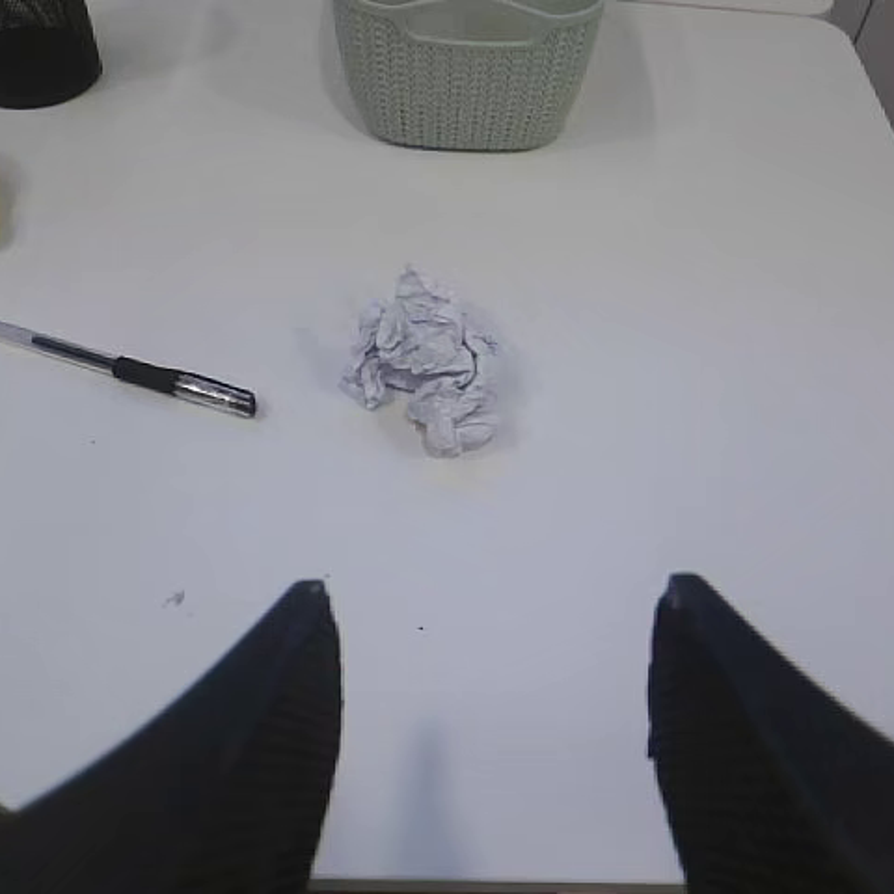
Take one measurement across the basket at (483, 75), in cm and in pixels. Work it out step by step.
True size ≈ 13.1 cm
Opposite edges: (347, 75), (582, 75)
Size in the image = 582 - 347 = 235 px
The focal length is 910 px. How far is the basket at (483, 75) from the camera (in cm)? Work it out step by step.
Depth = focal length · true size / size in the image = 910 · 13.1 / 235 = 50.7 cm
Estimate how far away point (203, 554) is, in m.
0.368
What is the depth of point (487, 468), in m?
0.406
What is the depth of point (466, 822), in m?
0.314
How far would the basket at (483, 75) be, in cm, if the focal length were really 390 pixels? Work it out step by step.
Depth = focal length · true size / size in the image = 390 · 13.1 / 235 = 21.7 cm
